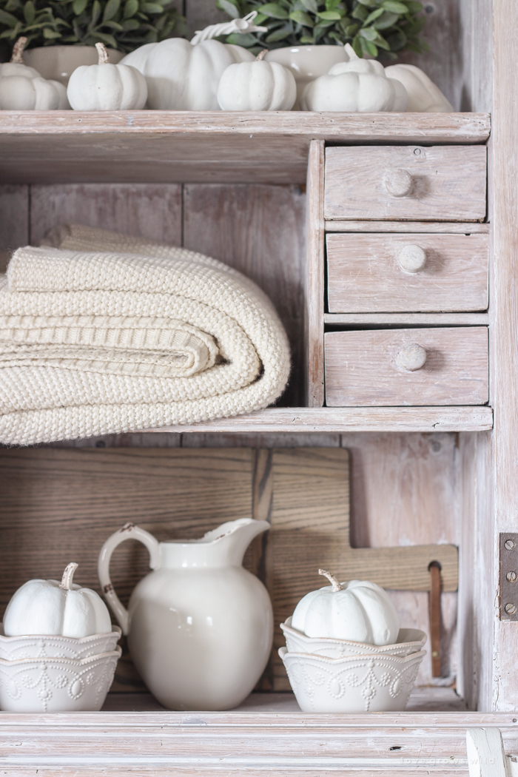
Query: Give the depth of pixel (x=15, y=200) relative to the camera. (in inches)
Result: ~53.5 inches
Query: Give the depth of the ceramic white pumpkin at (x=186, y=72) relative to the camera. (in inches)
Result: ~47.6 inches
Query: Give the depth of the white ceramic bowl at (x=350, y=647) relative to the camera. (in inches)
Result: ~43.4 inches
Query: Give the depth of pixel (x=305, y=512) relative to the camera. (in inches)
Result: ~52.4 inches
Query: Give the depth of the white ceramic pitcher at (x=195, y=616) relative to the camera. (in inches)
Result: ~46.4 inches
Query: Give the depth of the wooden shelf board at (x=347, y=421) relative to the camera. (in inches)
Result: ~44.8 inches
